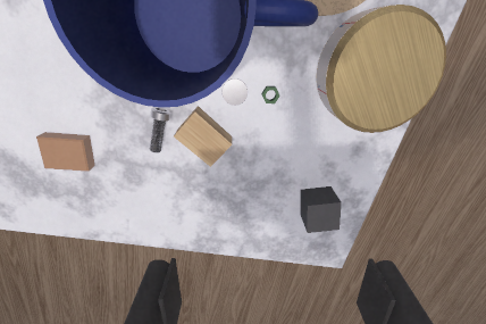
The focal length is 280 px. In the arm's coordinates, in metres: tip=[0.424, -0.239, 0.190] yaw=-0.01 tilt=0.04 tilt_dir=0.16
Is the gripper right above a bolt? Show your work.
Bolt: pixel (158, 127)
Spot straight below the gripper: (247, 135)
Offset right in the image ≈ -0.074 m
Offset up in the image ≈ 0.010 m
Image right, in the arm's axes = (cos(yaw), sin(yaw)) = (cos(-0.01), sin(-0.01)) = (1.000, -0.010)
Image up, in the arm's axes = (-sin(yaw), cos(yaw)) = (0.010, 1.000)
Move = offset right · image right + offset up · image up = -0.074 · (1.000, -0.010) + 0.010 · (0.010, 1.000) = (-0.074, 0.011) m
Goal = tip + move = (0.424, -0.239) + (-0.074, 0.011) = (0.350, -0.228) m
Distance to move = √((-0.074)² + 0.011²) = 0.075 m
Lined up (within 0.02 m)? 0.075 ≥ 0.02, so no
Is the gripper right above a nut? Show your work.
Nut: pixel (270, 100)
Spot straight below the gripper: (247, 135)
Offset right in the image ≈ 0.019 m
Offset up in the image ≈ 0.031 m
Image right, in the arm's axes = (cos(yaw), sin(yaw)) = (cos(-0.01), sin(-0.01)) = (1.000, -0.010)
Image up, in the arm's axes = (-sin(yaw), cos(yaw)) = (0.010, 1.000)
Move = offset right · image right + offset up · image up = 0.019 · (1.000, -0.010) + 0.031 · (0.010, 1.000) = (0.019, 0.031) m
Goal = tip + move = (0.424, -0.239) + (0.019, 0.031) = (0.443, -0.208) m
Distance to move = √(0.019² + 0.031²) = 0.036 m
Lined up (within 0.02 m)? 0.036 ≥ 0.02, so no
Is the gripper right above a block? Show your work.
Block: pixel (203, 136)
Spot straight below the gripper: (247, 135)
Offset right in the image ≈ -0.036 m
Offset up in the image ≈ 0.006 m
Image right, in the arm's axes = (cos(yaw), sin(yaw)) = (cos(-0.01), sin(-0.01)) = (1.000, -0.010)
Image up, in the arm's axes = (-sin(yaw), cos(yaw)) = (0.010, 1.000)
Move = offset right · image right + offset up · image up = -0.036 · (1.000, -0.010) + 0.006 · (0.010, 1.000) = (-0.036, 0.006) m
Goal = tip + move = (0.424, -0.239) + (-0.036, 0.006) = (0.388, -0.233) m
Distance to move = √((-0.036)² + 0.006²) = 0.036 m
Lined up (within 0.02 m)? 0.036 ≥ 0.02, so no
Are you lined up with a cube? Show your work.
Cube: pixel (320, 209)
Spot straight below the gripper: (247, 135)
Offset right in the image ≈ 0.066 m
Offset up in the image ≈ -0.059 m
Image right, in the arm's axes = (cos(yaw), sin(yaw)) = (cos(-0.01), sin(-0.01)) = (1.000, -0.010)
Image up, in the arm's axes = (-sin(yaw), cos(yaw)) = (0.010, 1.000)
Move = offset right · image right + offset up · image up = 0.066 · (1.000, -0.010) + (-0.059) · (0.010, 1.000) = (0.065, -0.060) m
Goal = tip + move = (0.424, -0.239) + (0.065, -0.060) = (0.489, -0.299) m
Distance to move = √(0.065² + (-0.060)²) = 0.088 m
Lined up (within 0.02 m)? 0.088 ≥ 0.02, so no
